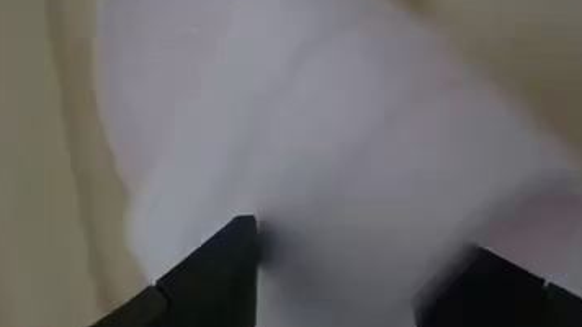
- How far does the surface at [414, 26] lie from the point of view of this shot, in centimeters? Return JSON.
- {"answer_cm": 13.5}
- Which has more distance from the camera: the slide @ [296, 100] or the surface at [72, 10]? Return JSON.
- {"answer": "surface at [72, 10]"}
- How much distance separates the camera from the surface at [581, 54], in centimeters? Return JSON.
- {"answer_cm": 12.6}
- At what distance from the camera does the surface at [250, 22] appear, in centimeters? Return JSON.
- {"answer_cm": 14.0}
